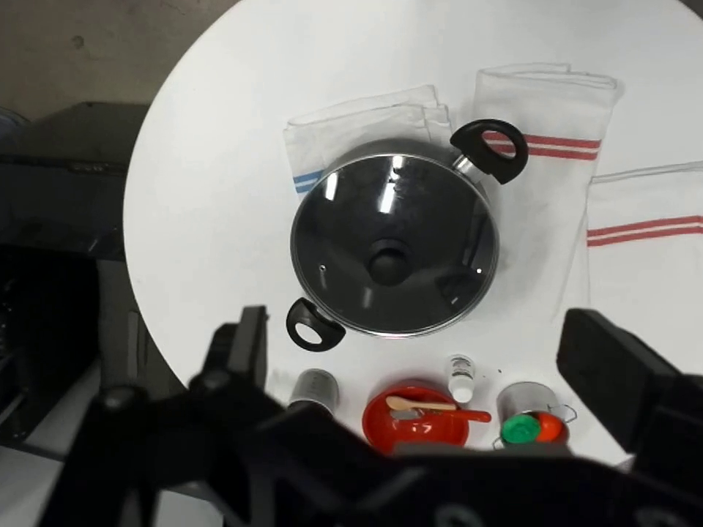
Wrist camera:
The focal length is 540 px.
front-most of the surface at x=410, y=408, the surface at x=32, y=229 = The surface at x=410, y=408
the surface at x=386, y=212 observed depth = 637 mm
the surface at x=213, y=387 camera range = 110 mm
distance camera to the surface at x=626, y=403 = 136 mm
